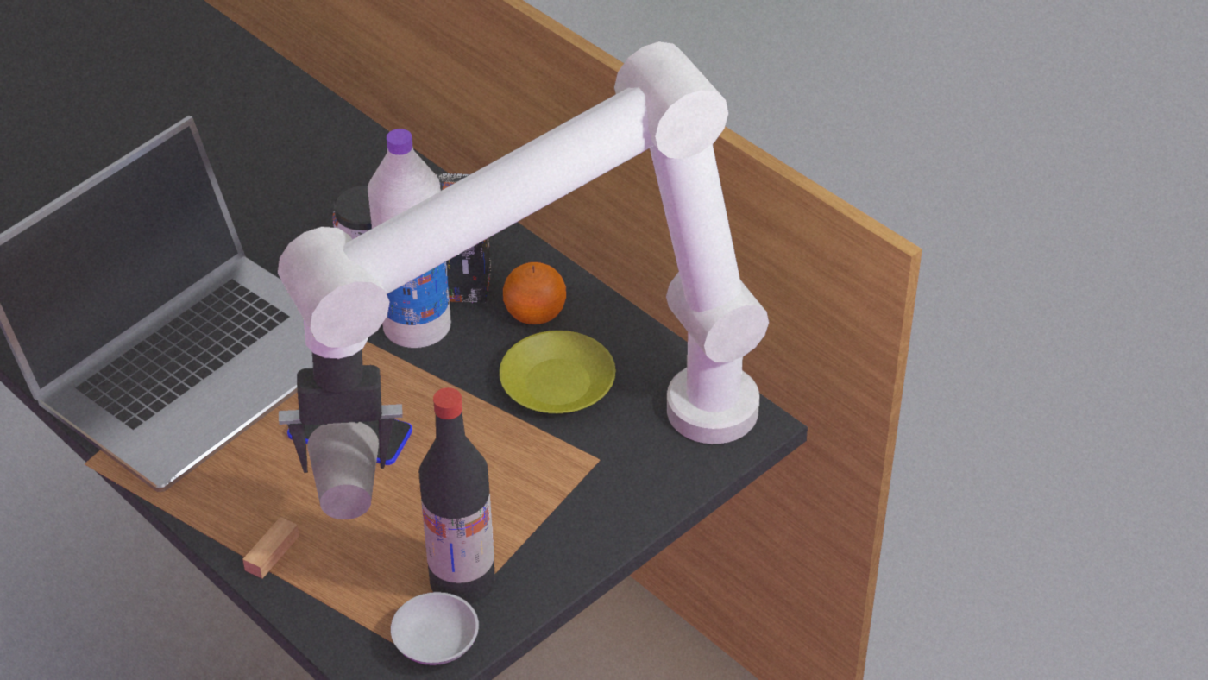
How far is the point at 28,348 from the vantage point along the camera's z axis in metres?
2.563

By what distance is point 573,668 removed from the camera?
3.346 metres

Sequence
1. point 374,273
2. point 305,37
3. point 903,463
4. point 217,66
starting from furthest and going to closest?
point 903,463
point 305,37
point 217,66
point 374,273

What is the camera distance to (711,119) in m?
2.182

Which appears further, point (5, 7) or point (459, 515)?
point (5, 7)

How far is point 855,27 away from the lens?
458.2 cm

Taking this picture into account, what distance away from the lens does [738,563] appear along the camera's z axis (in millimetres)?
3191

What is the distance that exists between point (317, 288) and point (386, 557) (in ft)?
1.454

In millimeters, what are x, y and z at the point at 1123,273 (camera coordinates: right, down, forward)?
(1002, -127, 4006)

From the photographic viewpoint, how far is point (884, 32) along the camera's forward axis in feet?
14.985

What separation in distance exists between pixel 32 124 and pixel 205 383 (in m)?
0.627

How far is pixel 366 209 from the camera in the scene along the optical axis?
105.66 inches

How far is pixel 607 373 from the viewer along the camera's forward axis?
2.611m

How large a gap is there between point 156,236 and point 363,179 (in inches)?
13.85

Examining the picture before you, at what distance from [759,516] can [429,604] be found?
0.840m

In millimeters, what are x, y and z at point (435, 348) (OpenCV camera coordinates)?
(-217, 11, 2669)

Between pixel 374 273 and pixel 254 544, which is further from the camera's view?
pixel 254 544

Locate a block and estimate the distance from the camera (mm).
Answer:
[271,547], 2406 mm

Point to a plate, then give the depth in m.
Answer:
(557,371), 2.632 m
